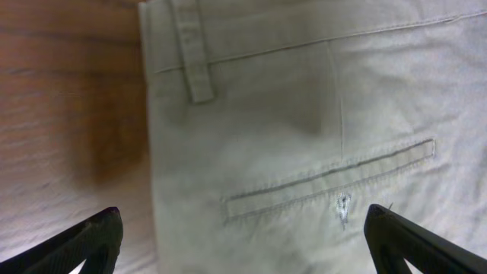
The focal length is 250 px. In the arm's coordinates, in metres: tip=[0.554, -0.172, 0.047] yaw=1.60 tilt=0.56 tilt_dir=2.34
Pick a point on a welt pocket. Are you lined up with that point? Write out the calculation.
Welt pocket: pixel (236, 208)
Where the gripper would land: (205, 193)
Gap right in the picture ≈ 0.017 m
Gap up in the picture ≈ -0.009 m
Picture right, in the arm's axes = (cos(yaw), sin(yaw)) = (cos(1.60), sin(1.60)) = (-0.029, 1.000)
Picture up, in the arm's axes = (-sin(yaw), cos(yaw)) = (-1.000, -0.029)
Move = gap right × picture right + gap up × picture up = 0.017 × (-0.029, 1.000) + (-0.009) × (-1.000, -0.029) = (0.009, 0.017) m
Goal = tip + move = (0.554, -0.172) + (0.009, 0.017) = (0.563, -0.155) m
Distance to move = √(0.009² + 0.017²) = 0.019 m
Lined up (within 0.02 m)? 0.019 < 0.02, so yes
